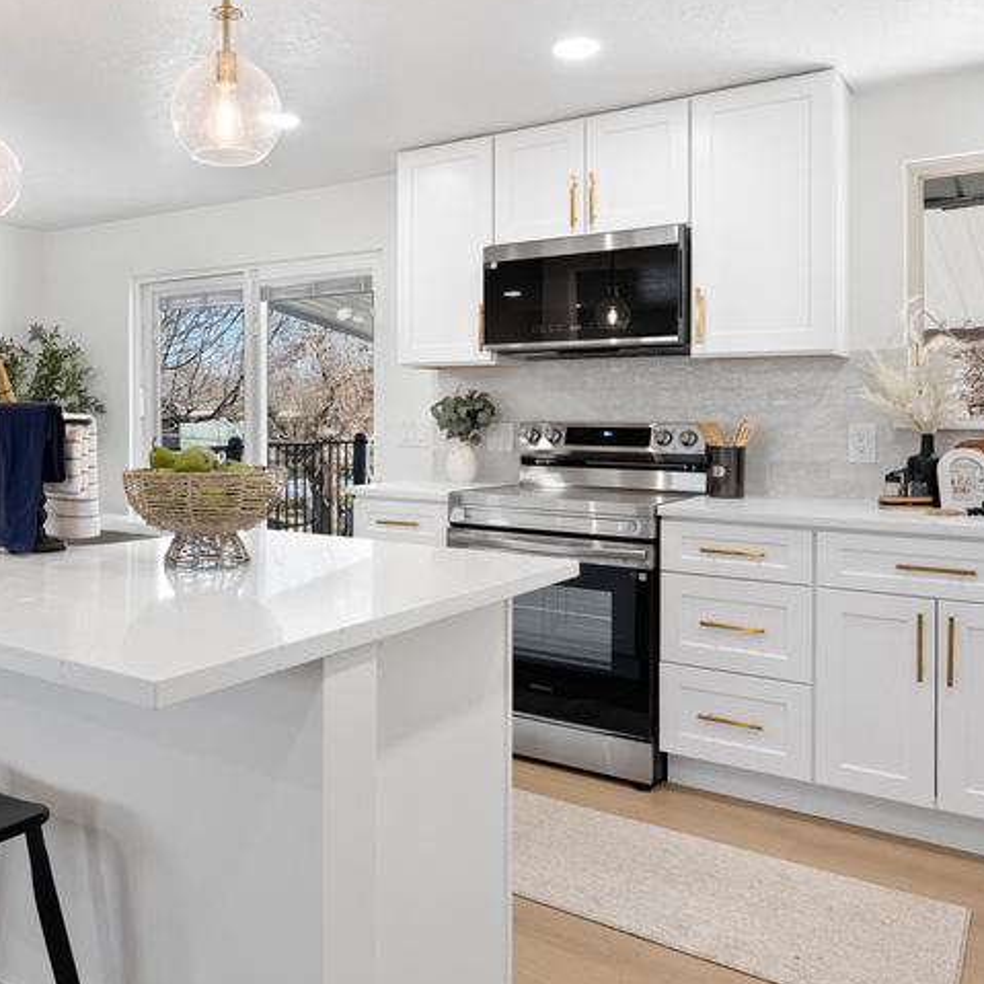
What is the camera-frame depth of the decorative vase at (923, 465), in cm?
301.5
